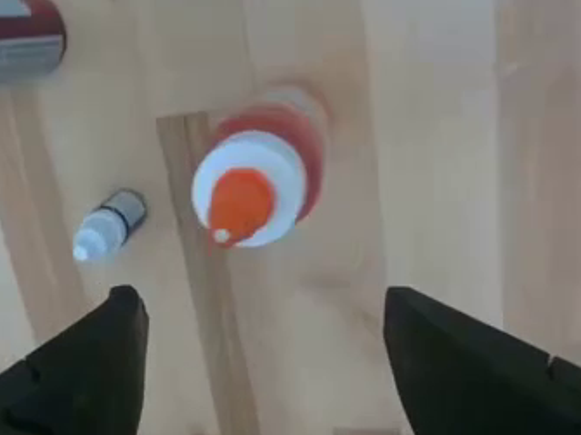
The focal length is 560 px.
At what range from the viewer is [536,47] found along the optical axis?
20.9 cm

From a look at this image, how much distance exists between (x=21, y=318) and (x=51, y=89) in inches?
4.76

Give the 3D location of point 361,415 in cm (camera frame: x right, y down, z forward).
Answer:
(3.2, 9.2, 27.0)

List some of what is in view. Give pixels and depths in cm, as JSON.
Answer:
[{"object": "orange-capped food coloring bottle", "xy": [250, 184], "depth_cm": 12.8}]

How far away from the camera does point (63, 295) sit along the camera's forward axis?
0.27 metres

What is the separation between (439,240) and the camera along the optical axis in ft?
0.78

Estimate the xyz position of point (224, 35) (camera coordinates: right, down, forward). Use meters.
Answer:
(-0.026, -0.071, 0.217)

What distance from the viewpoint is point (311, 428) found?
276mm

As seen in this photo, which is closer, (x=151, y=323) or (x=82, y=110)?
(x=82, y=110)

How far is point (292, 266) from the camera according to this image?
0.25 metres

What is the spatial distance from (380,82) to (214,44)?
0.07m

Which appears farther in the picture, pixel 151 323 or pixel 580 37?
pixel 151 323

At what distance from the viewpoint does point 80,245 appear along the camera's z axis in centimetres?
20.3

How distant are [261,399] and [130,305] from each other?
19.5cm

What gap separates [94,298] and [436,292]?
15.7cm

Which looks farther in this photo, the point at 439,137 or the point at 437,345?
the point at 439,137

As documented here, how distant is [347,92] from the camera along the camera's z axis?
22.0cm

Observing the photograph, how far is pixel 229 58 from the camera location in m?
0.22
